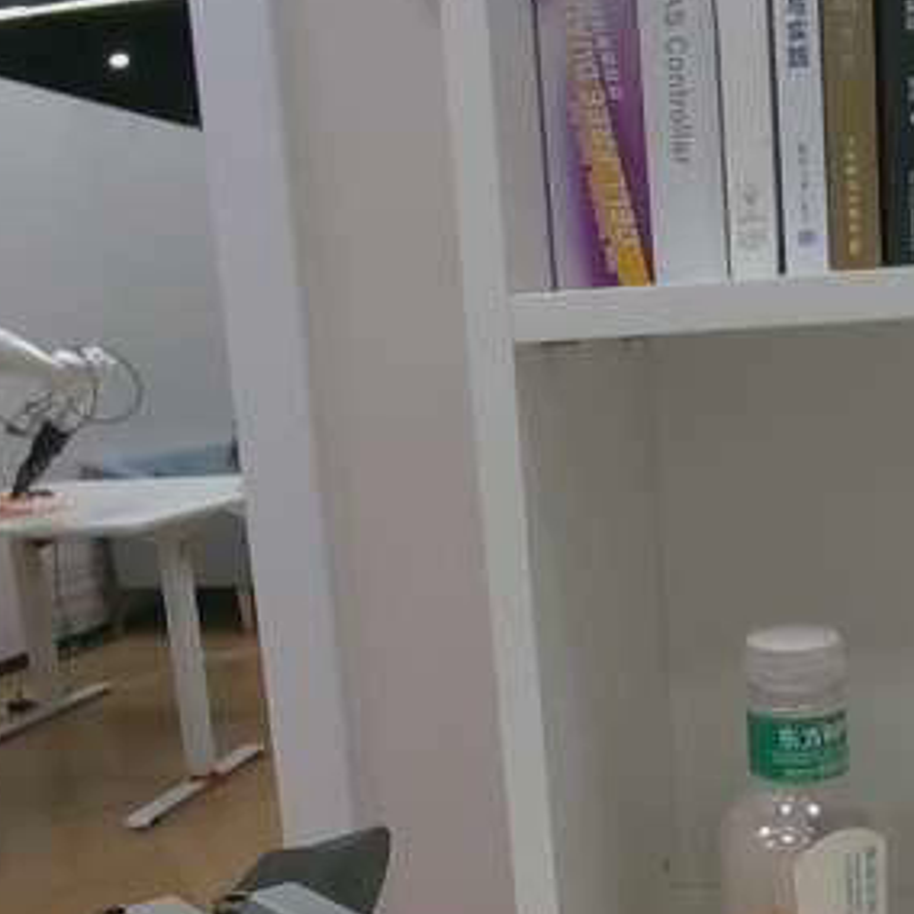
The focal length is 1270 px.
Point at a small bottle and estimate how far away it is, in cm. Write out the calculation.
Position in the image: (793, 799)
Edges: (746, 788), (845, 801)
Size in the image = √((845 − 746)² + (801 − 788)²) = 100 px
Actual size ≈ 4.1 cm
Distance = focal length × actual size ÷ size in the image = 1270 × 4.1 ÷ 100 = 52.1 cm
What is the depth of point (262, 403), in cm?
77.6
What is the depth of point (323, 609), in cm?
79.1
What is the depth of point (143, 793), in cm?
327.5
